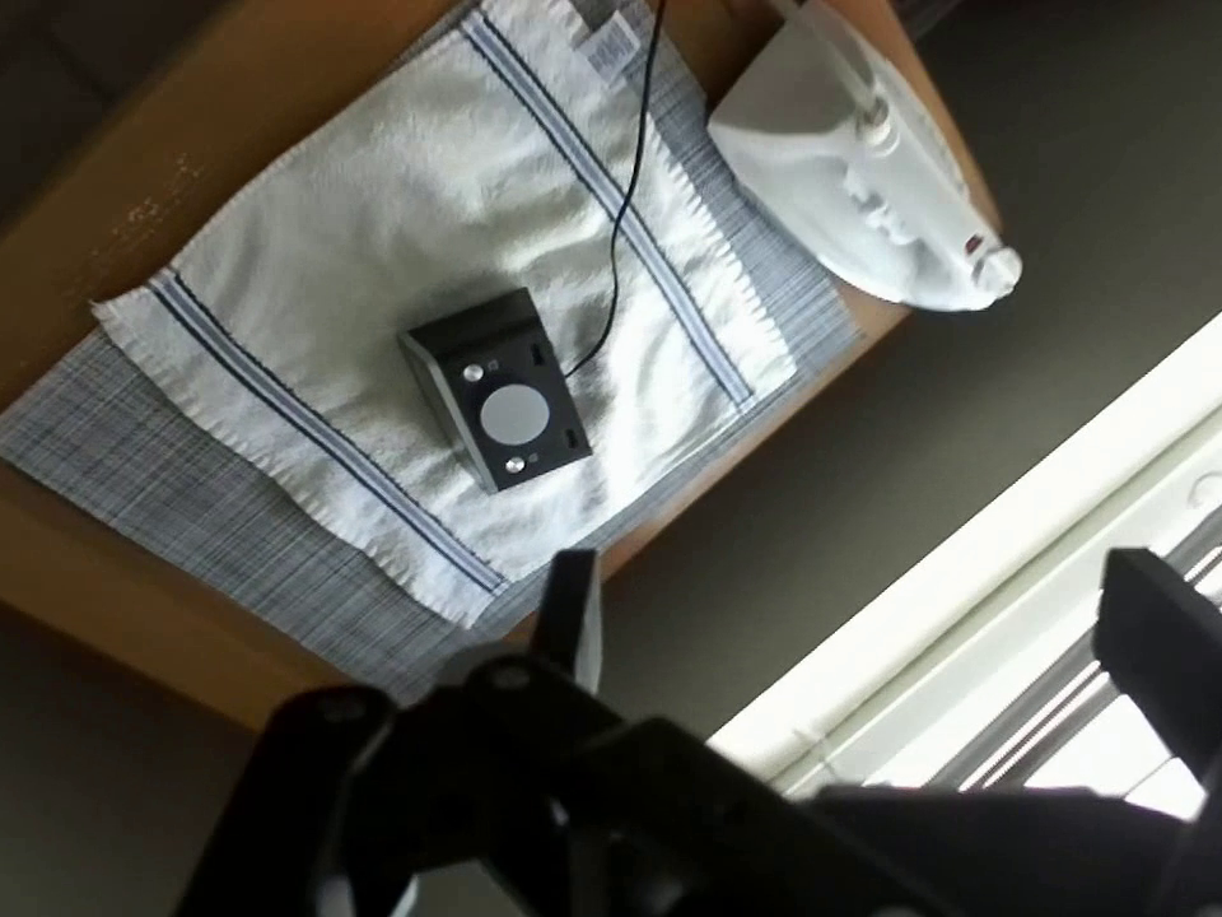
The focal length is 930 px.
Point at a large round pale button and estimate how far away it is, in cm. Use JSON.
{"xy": [516, 405], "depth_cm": 53.7}
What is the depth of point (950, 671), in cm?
65.7
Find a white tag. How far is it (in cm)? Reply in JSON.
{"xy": [606, 46], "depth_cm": 52.6}
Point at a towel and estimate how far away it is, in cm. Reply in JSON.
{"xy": [443, 201], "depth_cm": 53.6}
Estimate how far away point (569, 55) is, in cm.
52.3
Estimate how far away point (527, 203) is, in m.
0.552
